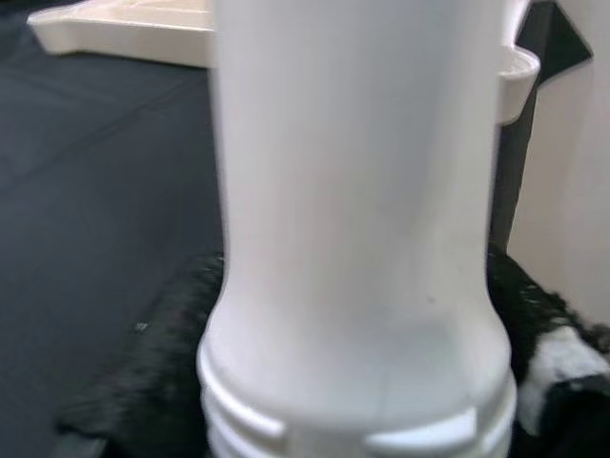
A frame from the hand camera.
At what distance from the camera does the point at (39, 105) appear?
13.3 inches
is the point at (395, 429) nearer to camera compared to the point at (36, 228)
yep
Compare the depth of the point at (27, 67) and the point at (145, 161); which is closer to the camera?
the point at (145, 161)
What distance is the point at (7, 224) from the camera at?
8.7 inches
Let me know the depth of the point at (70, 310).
6.7 inches
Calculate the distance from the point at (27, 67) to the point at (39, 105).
4.6 inches
